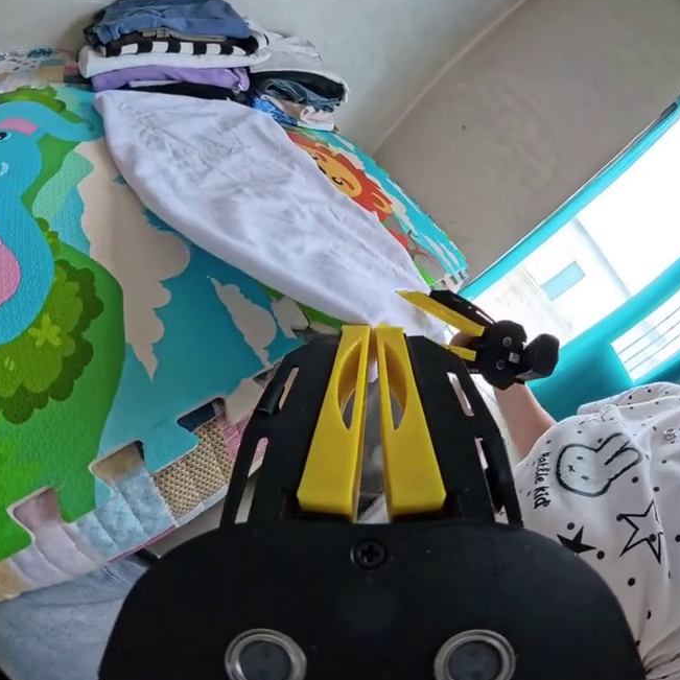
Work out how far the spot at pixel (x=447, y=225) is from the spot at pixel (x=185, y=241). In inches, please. 65.1 in
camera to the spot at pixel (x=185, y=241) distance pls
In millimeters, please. 289 mm
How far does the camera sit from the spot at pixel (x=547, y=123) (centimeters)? 106.1 cm
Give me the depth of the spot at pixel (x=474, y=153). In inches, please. 53.1 in
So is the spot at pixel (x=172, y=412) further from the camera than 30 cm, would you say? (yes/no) no
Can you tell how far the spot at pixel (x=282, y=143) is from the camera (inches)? 19.7 in
